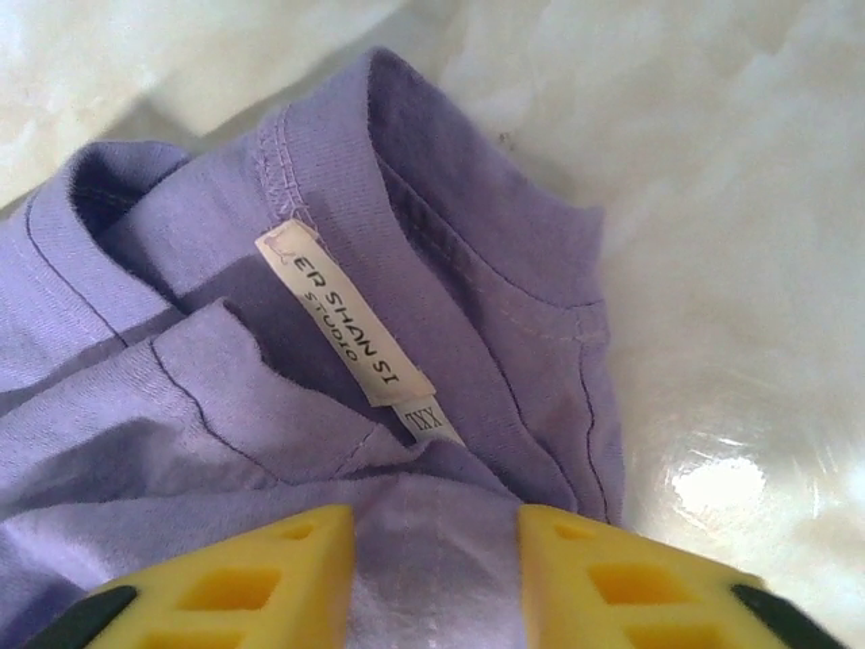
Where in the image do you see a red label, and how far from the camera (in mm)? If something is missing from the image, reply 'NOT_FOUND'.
NOT_FOUND

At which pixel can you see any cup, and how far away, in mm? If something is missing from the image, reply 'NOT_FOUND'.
NOT_FOUND

